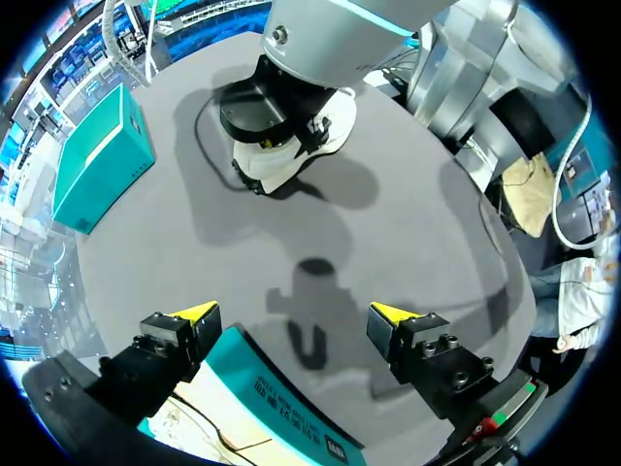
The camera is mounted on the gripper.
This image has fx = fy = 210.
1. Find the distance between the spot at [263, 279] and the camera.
~315mm
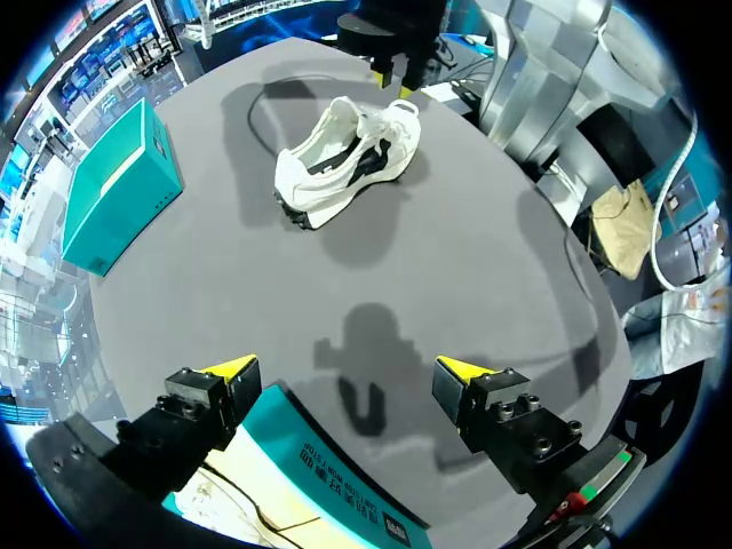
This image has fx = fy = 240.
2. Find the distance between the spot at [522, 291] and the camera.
~335mm
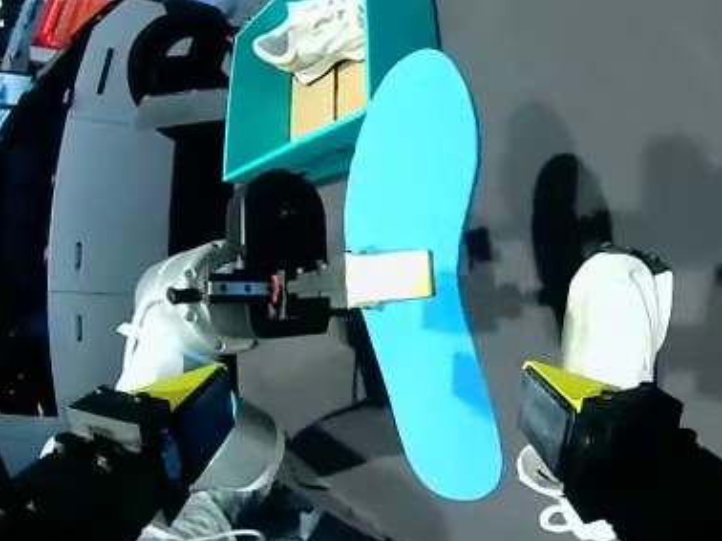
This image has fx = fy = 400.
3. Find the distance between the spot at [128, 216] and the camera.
~2233mm
